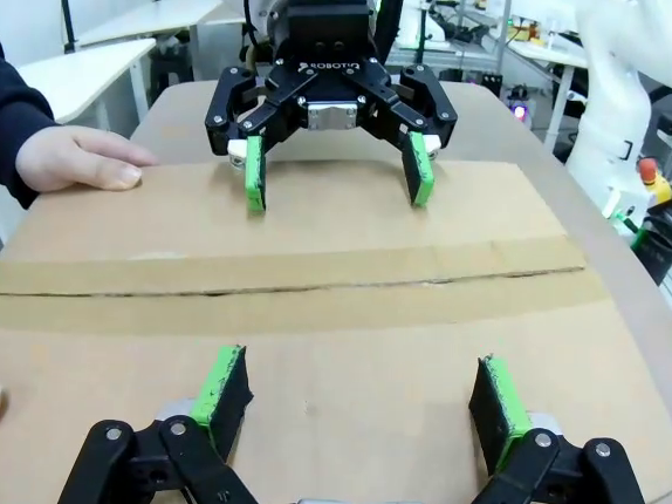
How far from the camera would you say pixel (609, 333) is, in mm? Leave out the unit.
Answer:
160
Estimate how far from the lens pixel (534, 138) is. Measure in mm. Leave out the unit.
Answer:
559
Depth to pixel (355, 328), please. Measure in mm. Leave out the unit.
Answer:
167
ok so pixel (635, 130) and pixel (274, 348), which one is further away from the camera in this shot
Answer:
pixel (635, 130)
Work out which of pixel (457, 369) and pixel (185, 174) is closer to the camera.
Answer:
pixel (457, 369)
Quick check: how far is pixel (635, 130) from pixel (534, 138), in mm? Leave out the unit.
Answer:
166
